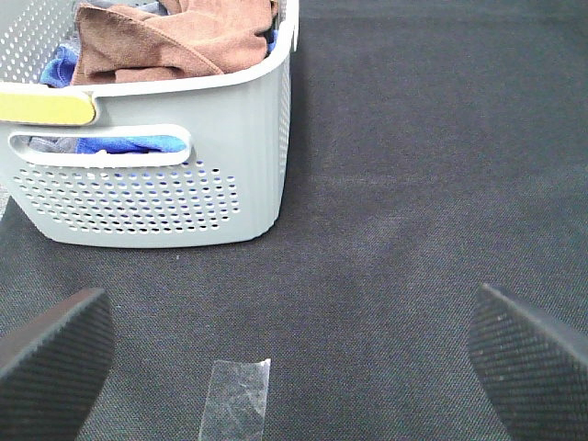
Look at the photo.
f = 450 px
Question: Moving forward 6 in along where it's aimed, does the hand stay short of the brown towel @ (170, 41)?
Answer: Yes.

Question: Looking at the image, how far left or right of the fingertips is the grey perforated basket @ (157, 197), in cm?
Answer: left 10.2

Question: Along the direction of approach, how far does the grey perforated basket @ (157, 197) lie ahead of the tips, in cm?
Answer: 23.4

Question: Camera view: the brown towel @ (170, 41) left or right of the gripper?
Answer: left

